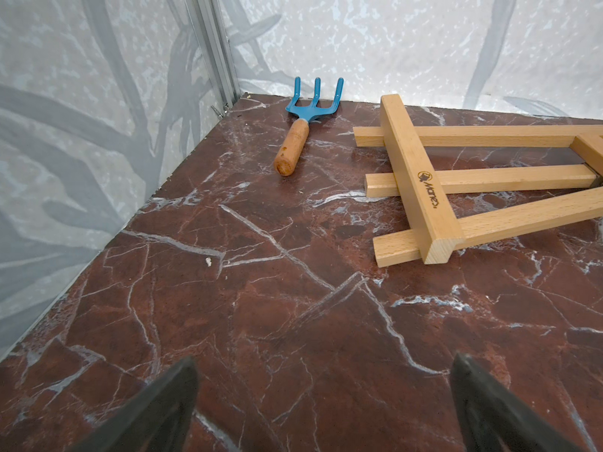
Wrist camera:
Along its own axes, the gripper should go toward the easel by 2.9 in right and 0.4 in up.
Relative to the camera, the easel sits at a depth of 6.3 in.
